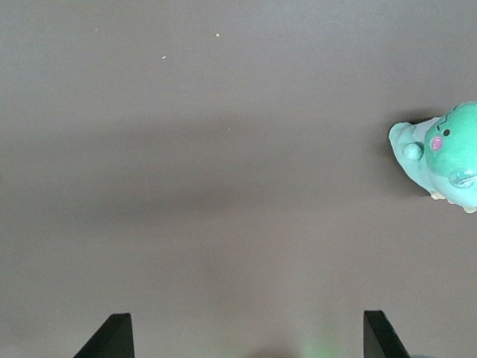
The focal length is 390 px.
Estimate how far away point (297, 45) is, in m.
0.556
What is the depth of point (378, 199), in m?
0.627
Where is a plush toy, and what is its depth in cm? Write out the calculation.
Location: (462, 154)
Edges: (446, 114), (475, 211)
Apparent size = √((475 - 446)² + (211 - 114)²) = 101 px
Physical size ≈ 11.9 cm
Distance from the camera = focal length × physical size / apparent size = 390 × 11.9 / 101 = 46.0 cm
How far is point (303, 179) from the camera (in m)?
0.614
